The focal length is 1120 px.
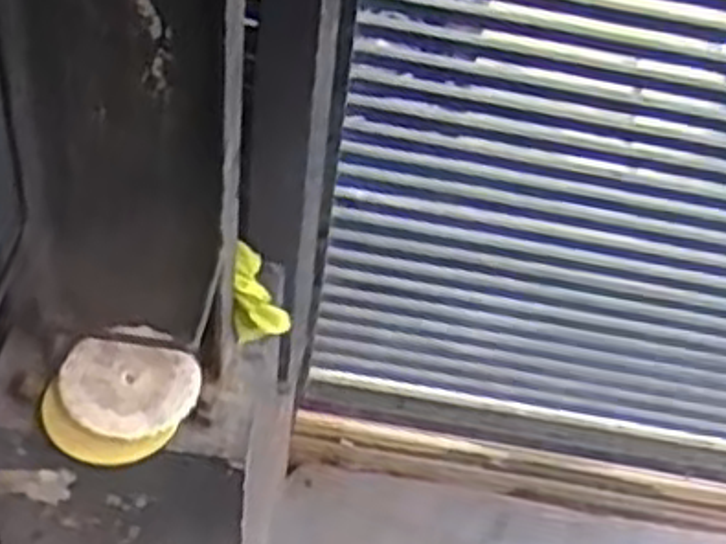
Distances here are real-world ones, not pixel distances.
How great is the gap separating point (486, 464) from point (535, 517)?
177 millimetres

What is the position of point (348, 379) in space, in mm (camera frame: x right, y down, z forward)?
(-31, 228, 2383)

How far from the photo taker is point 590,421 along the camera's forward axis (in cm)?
228.3

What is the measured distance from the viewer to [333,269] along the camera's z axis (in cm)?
217.1

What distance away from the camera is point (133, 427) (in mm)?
1266

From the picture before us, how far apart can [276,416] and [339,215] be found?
38.8cm

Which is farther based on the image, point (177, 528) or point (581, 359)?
point (581, 359)

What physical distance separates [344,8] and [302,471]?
1021 millimetres

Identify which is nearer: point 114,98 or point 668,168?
point 114,98

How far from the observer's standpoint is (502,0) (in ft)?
5.36

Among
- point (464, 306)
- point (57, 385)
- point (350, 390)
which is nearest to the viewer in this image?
point (57, 385)

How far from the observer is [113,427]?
1269mm

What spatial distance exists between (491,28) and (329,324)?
0.83 m

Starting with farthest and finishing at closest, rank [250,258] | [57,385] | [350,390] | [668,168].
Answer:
1. [350,390]
2. [668,168]
3. [250,258]
4. [57,385]

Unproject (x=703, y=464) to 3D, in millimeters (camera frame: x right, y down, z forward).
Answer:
(695, 393, 2263)

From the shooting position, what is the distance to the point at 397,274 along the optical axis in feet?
7.00

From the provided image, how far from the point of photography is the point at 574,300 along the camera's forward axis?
2089 mm

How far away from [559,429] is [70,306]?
51.85 inches

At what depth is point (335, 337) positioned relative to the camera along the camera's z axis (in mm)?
2320

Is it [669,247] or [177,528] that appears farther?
[669,247]

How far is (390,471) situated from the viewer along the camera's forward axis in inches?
94.73

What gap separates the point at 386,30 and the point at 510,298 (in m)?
0.60

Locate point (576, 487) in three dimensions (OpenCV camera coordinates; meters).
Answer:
(0.449, 0.456, 2.348)
